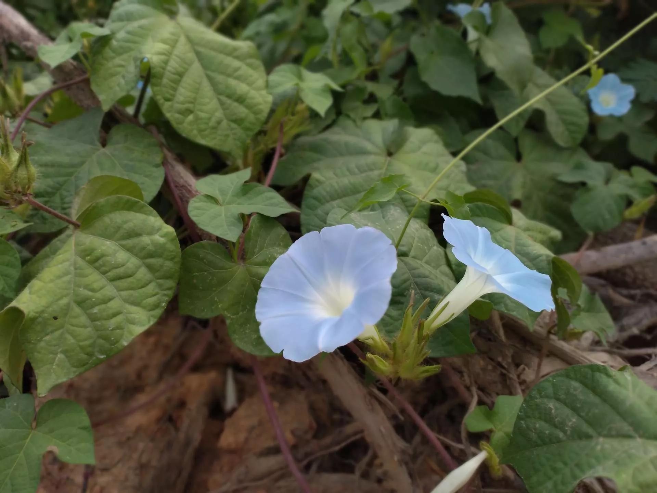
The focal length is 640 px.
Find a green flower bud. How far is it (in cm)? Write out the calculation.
Pixel: (24, 171)
Opposite edges: (23, 194), (24, 133)
Apparent span = √((24 − 23)² + (194 − 133)²) = 61 px
Physical span ≈ 2.1 cm
Depth = focal length × physical span / apparent span = 640 × 2.1 / 61 = 22.0 cm
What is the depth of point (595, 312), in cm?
27.7
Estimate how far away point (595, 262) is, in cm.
32.5
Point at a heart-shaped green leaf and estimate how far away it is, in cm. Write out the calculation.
Pixel: (364, 165)
Opposite edges: (274, 177), (461, 164)
Apparent span = √((461 − 274)² + (177 − 164)²) = 187 px
Physical span ≈ 8.6 cm
Depth = focal length × physical span / apparent span = 640 × 8.6 / 187 = 29.4 cm
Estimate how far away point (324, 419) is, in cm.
33.3
